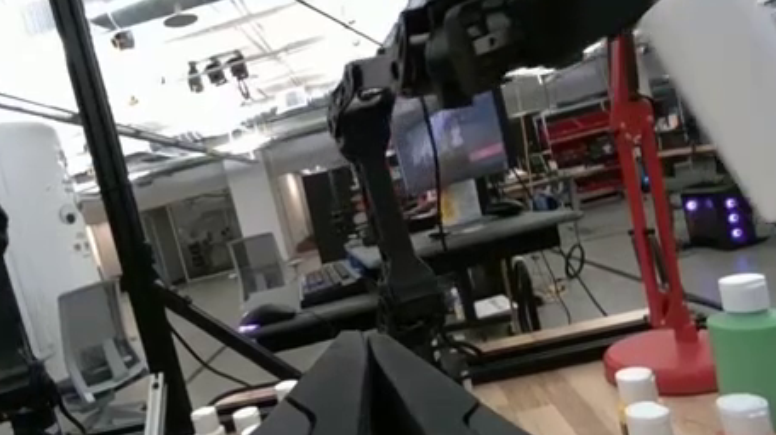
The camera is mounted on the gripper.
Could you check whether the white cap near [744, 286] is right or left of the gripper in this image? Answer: Right
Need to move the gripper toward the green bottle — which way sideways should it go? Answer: Right
